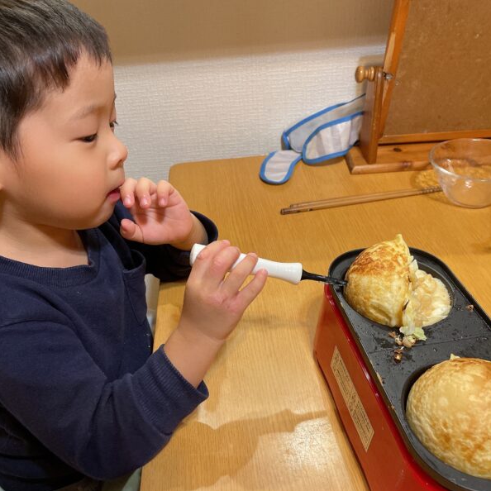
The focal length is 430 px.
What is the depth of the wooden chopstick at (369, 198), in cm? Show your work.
Edge pixels: (280, 210), (439, 187)
Real span ≈ 34.1 cm
Span in pixels = √((439 - 280)² + (210 - 187)²) = 161 px
Depth = focal length × real span / span in pixels = 430 × 34.1 / 161 = 91.1 cm
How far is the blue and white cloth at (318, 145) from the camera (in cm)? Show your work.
Edge pixels: (260, 165), (362, 119)
Real span ≈ 27.1 cm
Span in pixels = √((362 - 260)² + (165 - 119)²) = 112 px
Depth = focal length × real span / span in pixels = 430 × 27.1 / 112 = 104.0 cm
